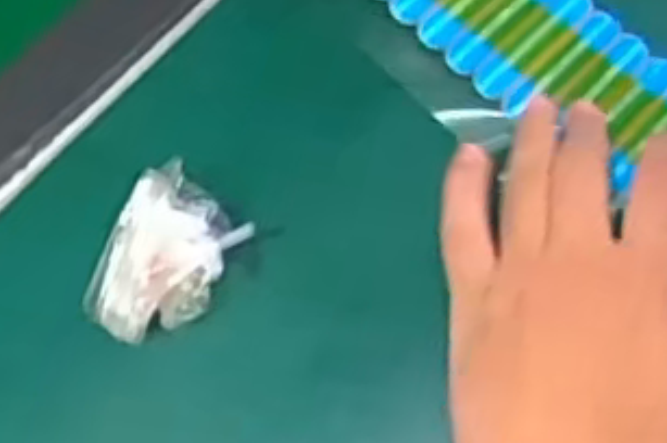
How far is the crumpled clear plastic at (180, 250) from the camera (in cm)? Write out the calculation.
Edges: (206, 190), (112, 337)
Physical size: about 6.4 cm
Size in pixels = sqrt((206 - 112)^2 + (337 - 190)^2) = 174 px
Focal length: about 1220 px
Depth = focal length * physical size / size in pixels = 1220 * 6.4 / 174 = 44.9 cm
